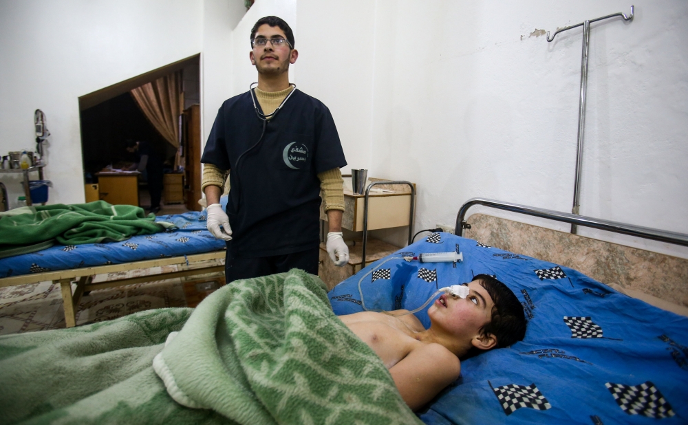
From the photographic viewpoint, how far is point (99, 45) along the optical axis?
373cm

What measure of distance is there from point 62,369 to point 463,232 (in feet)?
6.25

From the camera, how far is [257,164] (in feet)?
5.10

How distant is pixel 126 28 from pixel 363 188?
347 centimetres

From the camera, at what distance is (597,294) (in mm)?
1198

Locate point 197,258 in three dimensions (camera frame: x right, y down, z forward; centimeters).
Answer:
(-100, 32, 234)

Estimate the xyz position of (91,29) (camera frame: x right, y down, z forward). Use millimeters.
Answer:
(-2709, -1964, 3682)

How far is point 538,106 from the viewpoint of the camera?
175 centimetres

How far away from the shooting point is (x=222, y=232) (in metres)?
1.60

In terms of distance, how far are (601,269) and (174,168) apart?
8572 mm

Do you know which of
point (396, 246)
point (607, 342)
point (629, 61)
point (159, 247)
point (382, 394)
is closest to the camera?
point (382, 394)

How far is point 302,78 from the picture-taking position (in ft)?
8.67

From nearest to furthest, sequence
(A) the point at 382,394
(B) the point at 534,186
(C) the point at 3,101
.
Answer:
(A) the point at 382,394 → (B) the point at 534,186 → (C) the point at 3,101

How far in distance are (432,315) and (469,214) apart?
1088 mm

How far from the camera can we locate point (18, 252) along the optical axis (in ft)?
6.31

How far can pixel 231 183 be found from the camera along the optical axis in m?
1.61

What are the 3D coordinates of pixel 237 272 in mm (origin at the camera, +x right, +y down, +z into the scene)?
(-495, 280, 1600)

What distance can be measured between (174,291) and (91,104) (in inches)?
117

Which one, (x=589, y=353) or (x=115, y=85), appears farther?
(x=115, y=85)

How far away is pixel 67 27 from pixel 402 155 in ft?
12.4

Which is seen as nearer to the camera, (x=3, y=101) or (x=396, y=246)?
(x=396, y=246)

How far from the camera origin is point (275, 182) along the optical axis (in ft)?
5.10
